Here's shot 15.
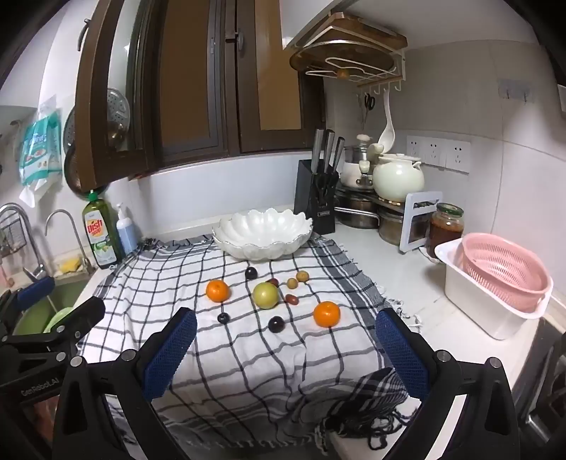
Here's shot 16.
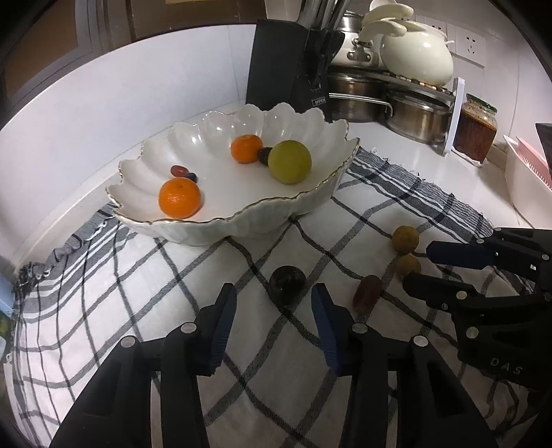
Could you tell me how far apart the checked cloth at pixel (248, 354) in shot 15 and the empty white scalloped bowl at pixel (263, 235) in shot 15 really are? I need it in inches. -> 17.0 in
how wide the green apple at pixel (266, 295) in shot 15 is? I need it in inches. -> 1.9 in
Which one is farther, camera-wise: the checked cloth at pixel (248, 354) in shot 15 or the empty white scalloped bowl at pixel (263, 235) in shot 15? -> The empty white scalloped bowl
